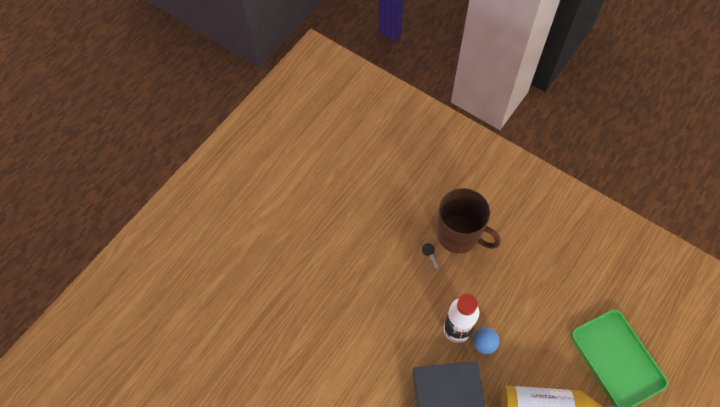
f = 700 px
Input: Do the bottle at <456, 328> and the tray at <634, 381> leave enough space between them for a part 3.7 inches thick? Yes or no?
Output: yes
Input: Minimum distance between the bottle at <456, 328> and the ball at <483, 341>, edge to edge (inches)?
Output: 0.2
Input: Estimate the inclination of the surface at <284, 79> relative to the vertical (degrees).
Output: 90
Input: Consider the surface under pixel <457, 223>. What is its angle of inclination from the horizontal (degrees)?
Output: 0
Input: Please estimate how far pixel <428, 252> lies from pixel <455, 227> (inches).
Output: 2.8
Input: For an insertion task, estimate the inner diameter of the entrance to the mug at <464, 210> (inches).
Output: 3.3
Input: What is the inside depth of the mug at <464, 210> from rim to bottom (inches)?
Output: 3.7
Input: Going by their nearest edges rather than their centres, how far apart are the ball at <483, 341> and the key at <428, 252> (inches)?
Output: 5.2
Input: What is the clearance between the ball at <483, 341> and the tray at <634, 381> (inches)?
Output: 4.9
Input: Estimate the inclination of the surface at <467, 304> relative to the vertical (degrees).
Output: 90
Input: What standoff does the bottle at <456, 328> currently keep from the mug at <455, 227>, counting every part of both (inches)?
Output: 4.3
